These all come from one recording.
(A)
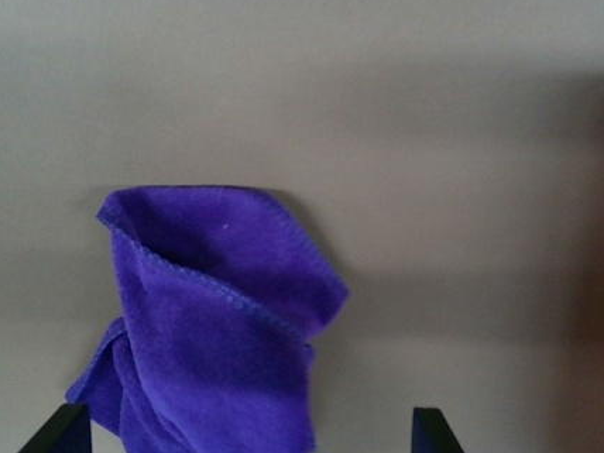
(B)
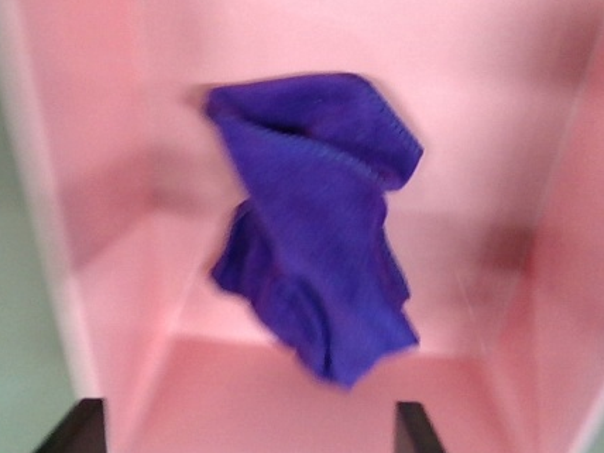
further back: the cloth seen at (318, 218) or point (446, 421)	point (446, 421)
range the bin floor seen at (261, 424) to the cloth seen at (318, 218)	13.7 cm
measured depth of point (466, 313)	35.2 cm
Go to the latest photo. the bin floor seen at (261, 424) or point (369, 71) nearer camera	point (369, 71)
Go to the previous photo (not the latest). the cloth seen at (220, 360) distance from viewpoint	19.2 cm
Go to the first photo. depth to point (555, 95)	20.6 cm
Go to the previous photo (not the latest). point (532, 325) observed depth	24.4 cm
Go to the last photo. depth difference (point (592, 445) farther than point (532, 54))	15.5 cm
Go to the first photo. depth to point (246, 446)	19.3 cm
